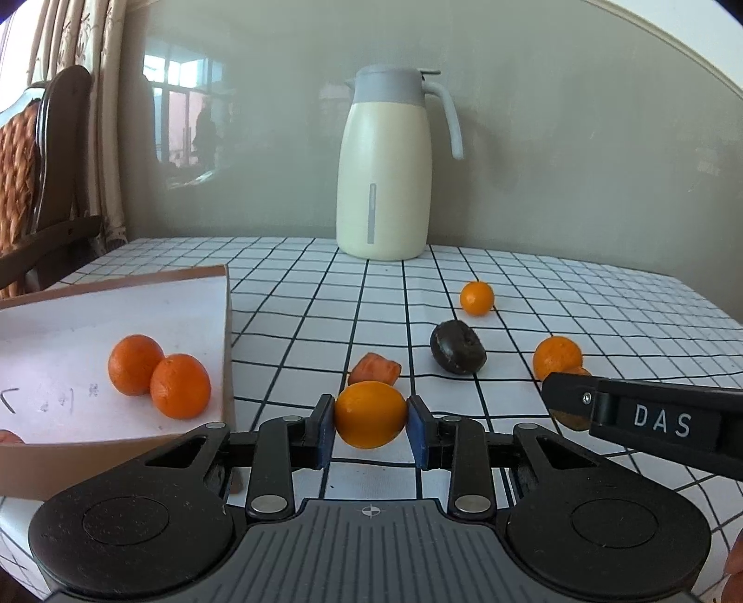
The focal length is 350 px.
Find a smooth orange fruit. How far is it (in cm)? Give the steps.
Pixel: (370, 409)
Opposite edges: (370, 381), (370, 448)
Size in the image = 448 - 381 = 67 px
Physical size: about 2.8 cm
Distance = focal length * physical size / size in the image = 350 * 2.8 / 67 = 14.6 cm
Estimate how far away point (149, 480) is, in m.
0.06
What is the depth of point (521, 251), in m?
0.59
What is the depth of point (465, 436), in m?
0.09
